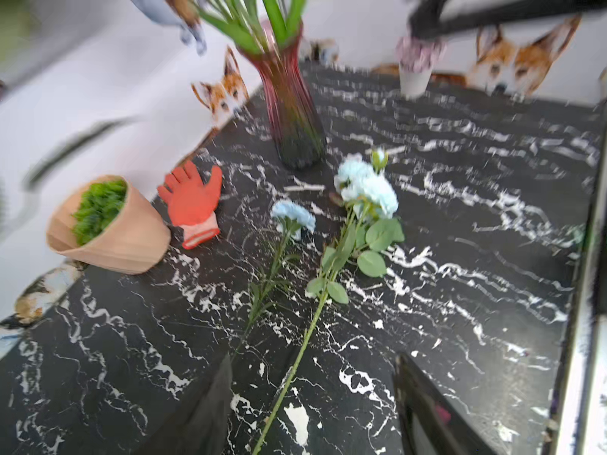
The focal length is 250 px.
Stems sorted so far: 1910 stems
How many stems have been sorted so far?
So far, 1910 stems have been sorted.

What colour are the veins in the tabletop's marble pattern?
White

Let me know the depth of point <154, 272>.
Approximately 0.465 m

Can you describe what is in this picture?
Two artificial-looking flower stems lie on a marble-patterned table, with a glove, a pot of greenery and a vase behind them and pictures of dogs on the wall.

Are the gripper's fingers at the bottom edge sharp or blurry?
Blurry

